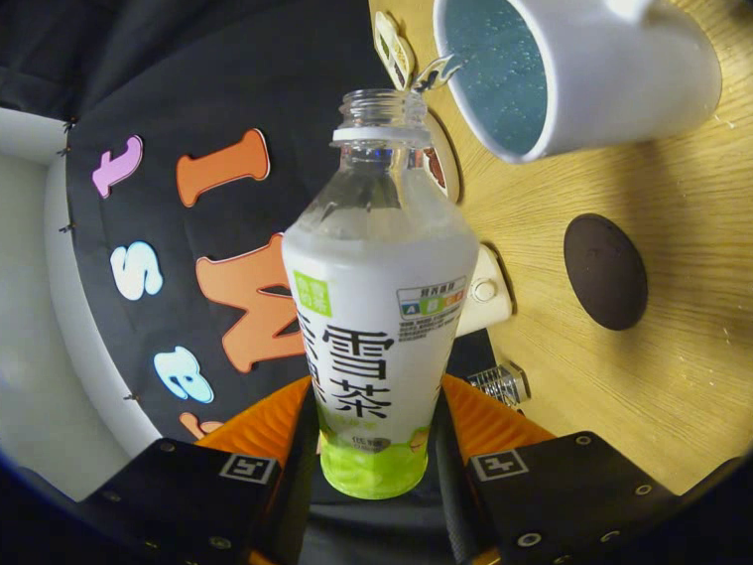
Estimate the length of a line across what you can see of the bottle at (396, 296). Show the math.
True size ≈ 5.0 cm
Endpoints: (287, 270), (459, 312)
Size in the image = √((459 − 287)² + (312 − 270)²) = 177 px
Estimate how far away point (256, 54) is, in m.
0.759
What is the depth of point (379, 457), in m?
0.106
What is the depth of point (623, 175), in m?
0.143
